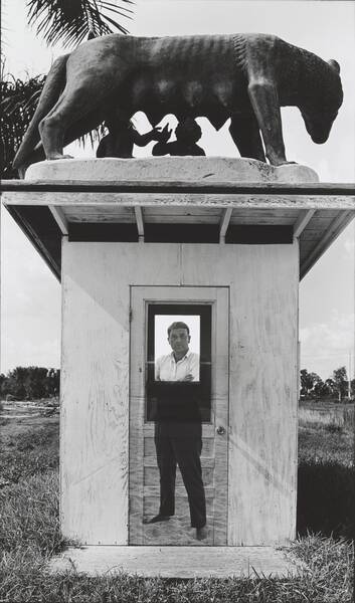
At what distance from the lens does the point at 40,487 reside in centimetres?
833

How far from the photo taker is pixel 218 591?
4973mm

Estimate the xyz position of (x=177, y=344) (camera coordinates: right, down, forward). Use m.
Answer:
(0.00, 0.39, 6.00)

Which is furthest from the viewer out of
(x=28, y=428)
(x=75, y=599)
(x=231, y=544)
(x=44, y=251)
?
(x=28, y=428)

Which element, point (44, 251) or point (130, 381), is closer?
point (130, 381)

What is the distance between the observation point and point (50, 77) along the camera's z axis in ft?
21.9

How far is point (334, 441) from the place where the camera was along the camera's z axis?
46.6 feet

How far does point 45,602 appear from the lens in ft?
15.7

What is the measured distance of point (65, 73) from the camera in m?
6.68

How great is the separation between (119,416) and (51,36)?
24.9 feet

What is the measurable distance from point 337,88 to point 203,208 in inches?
89.0

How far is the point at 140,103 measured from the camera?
6.59 m

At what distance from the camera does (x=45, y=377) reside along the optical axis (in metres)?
18.1

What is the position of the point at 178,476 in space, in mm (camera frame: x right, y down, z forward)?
(9, 1589, 5957)

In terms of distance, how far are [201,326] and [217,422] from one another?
34.9 inches

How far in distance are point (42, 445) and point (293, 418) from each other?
8508 mm

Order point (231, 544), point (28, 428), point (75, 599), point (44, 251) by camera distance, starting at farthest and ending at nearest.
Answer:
point (28, 428) → point (44, 251) → point (231, 544) → point (75, 599)

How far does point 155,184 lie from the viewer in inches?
213

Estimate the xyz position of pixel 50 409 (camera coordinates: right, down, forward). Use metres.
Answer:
(-3.28, 2.80, 17.03)

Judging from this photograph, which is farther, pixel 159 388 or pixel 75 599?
pixel 159 388

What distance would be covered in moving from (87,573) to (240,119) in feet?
15.3

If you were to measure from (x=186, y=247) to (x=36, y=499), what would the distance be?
11.1 feet
